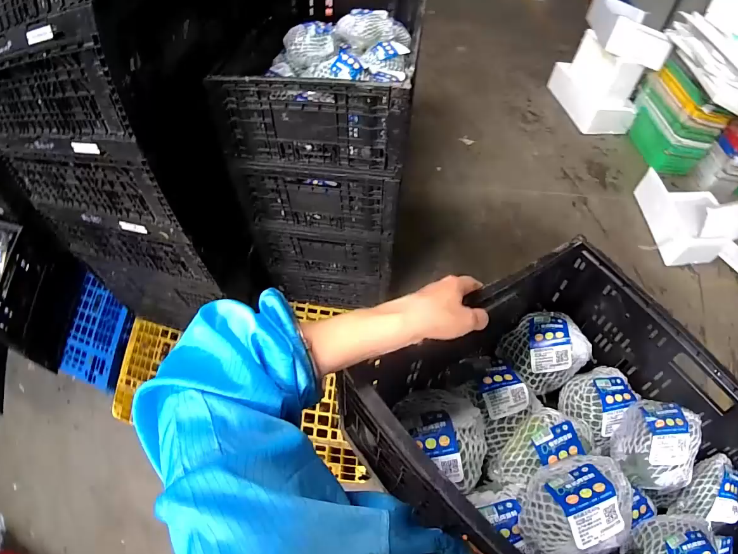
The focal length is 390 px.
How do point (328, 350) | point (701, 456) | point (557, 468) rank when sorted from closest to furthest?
point (328, 350) < point (557, 468) < point (701, 456)

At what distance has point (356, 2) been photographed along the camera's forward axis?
100.0cm

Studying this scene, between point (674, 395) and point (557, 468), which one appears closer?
point (557, 468)

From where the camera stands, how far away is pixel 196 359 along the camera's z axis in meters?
0.283

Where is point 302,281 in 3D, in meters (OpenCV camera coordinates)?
(-0.231, 0.017, 1.341)

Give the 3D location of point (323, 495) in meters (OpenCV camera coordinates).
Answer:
(-0.037, 0.147, 0.234)

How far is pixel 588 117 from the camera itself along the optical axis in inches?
91.12

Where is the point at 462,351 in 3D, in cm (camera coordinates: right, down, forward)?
(13.6, 11.3, 56.7)

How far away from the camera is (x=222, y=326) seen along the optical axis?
0.298 metres

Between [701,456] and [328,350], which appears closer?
[328,350]

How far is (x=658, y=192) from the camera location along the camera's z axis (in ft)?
5.759

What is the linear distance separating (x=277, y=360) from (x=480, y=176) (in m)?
2.044

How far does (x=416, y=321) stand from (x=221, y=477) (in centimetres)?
20.8

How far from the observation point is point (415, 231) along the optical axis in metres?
2.097

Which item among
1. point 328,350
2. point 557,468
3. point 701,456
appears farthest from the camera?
point 701,456

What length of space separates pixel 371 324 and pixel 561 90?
10.457ft

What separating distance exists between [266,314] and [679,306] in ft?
8.099

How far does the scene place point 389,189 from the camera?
848 mm

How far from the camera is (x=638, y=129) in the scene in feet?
7.423

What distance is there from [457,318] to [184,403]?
0.240 m

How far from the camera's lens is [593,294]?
0.520 m

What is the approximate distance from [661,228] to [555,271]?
184.2 centimetres
